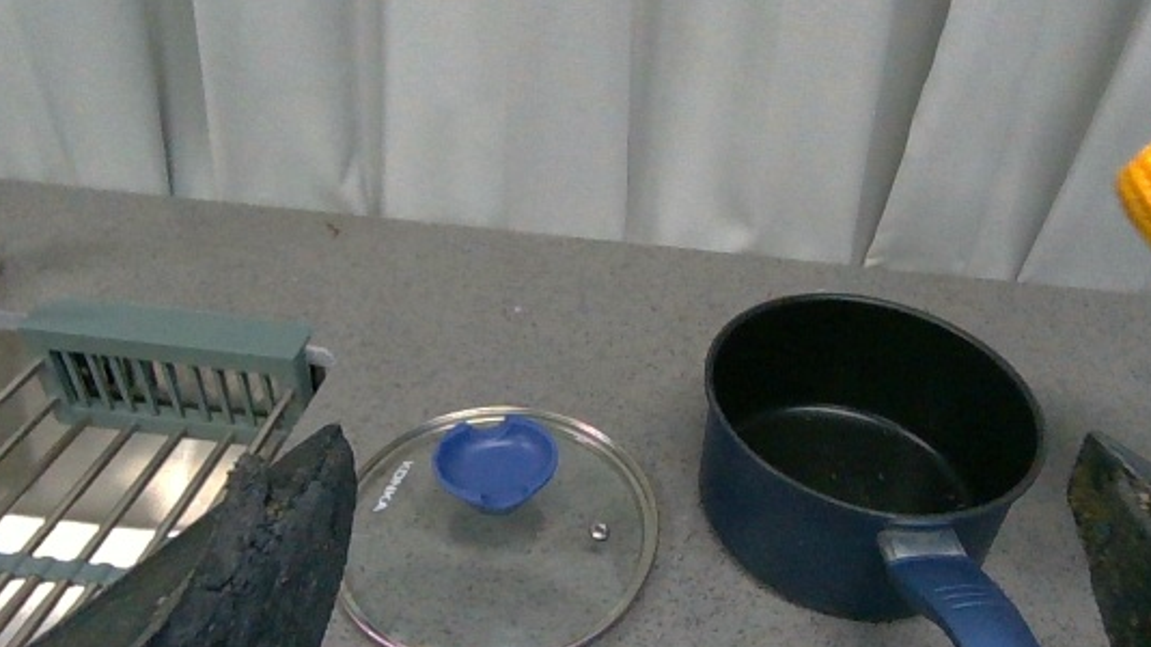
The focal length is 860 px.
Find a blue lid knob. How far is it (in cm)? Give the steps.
Pixel: (501, 464)
Endpoints: (437, 476), (558, 454)
Apparent size = √((558 - 437)² + (476 - 454)²) = 123 px
Actual size ≈ 6.0 cm
Depth = focal length · actual size / apparent size = 860 · 6.0 / 123 = 42.0 cm
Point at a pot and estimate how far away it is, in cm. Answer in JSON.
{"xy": [874, 438], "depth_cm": 52.4}
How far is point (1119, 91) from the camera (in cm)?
59.5
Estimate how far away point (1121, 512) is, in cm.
8.9
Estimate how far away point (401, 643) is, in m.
0.391
